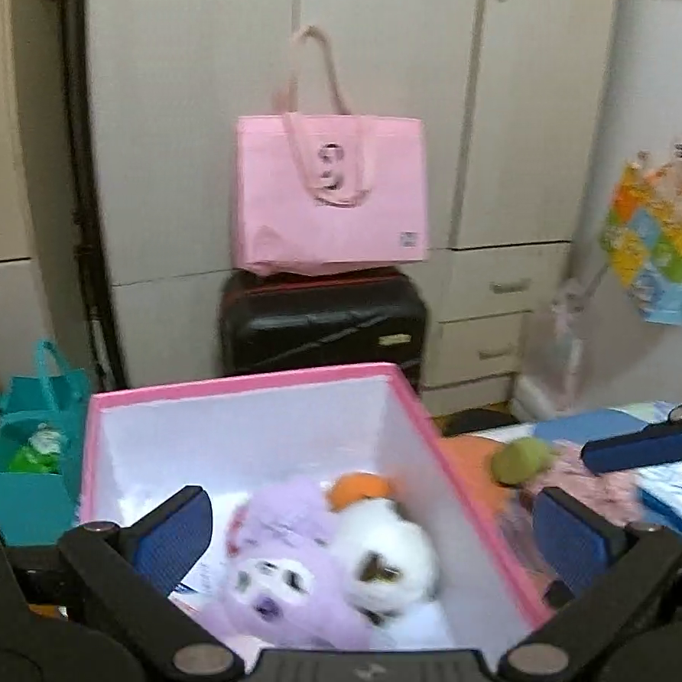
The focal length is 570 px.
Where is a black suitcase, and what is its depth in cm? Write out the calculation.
Location: (277, 322)
Endpoints: (218, 314), (426, 329)
Apparent span = sqrt((426 - 218)^2 + (329 - 314)^2) = 209 px
Real span: about 36.0 cm
Depth = focal length * real span / apparent span = 570 * 36.0 / 209 = 98.2 cm
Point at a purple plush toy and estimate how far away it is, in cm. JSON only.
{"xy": [281, 595], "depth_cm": 29.1}
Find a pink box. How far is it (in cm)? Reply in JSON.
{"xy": [238, 436], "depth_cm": 39.0}
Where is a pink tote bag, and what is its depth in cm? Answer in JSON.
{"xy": [332, 194], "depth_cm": 92.4}
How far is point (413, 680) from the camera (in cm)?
5.4
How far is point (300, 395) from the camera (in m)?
0.387
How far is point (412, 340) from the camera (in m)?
1.006
